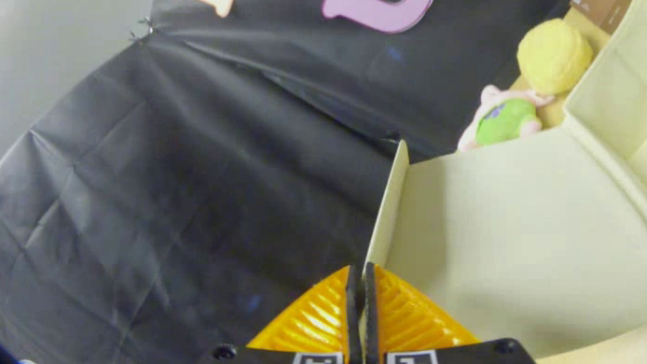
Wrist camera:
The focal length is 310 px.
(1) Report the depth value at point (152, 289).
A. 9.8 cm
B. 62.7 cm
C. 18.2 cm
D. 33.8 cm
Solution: B.
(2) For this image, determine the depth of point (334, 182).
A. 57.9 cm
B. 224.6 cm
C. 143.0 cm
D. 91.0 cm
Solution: D.
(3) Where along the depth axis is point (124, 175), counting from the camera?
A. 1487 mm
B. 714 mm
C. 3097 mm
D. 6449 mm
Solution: B.
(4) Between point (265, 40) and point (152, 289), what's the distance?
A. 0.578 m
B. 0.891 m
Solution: B.
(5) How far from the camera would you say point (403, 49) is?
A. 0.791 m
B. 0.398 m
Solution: A.
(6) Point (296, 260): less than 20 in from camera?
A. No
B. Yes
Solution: A.
